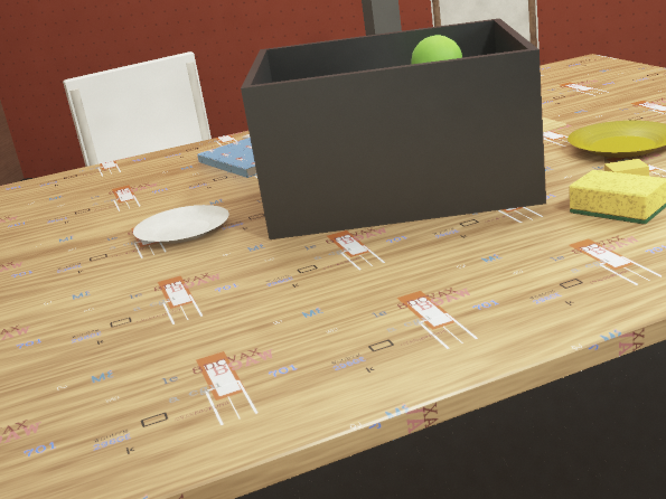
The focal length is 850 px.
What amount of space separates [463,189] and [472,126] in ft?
0.298

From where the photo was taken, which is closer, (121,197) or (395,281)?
(395,281)

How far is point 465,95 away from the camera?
44.78 inches

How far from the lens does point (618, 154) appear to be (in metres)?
1.324

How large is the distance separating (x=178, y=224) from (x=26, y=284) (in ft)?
0.791

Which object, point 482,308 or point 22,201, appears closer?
point 482,308

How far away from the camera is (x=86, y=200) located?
1519 mm

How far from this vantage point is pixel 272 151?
1.170m

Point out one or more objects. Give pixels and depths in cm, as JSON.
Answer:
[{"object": "sponge", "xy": [618, 196], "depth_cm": 109.2}, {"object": "plate", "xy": [180, 224], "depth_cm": 132.4}]

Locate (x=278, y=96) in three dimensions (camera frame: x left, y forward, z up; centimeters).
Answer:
(7.3, 114.1, 20.4)

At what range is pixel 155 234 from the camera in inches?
51.01

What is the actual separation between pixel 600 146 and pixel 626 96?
0.334 m

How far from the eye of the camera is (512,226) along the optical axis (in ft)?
3.739

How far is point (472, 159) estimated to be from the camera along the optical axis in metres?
1.172

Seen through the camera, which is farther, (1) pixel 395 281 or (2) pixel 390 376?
(1) pixel 395 281

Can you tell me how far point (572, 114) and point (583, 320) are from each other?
814mm

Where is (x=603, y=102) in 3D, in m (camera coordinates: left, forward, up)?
(-0.534, 1.647, 0.291)

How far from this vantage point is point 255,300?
3.422 feet
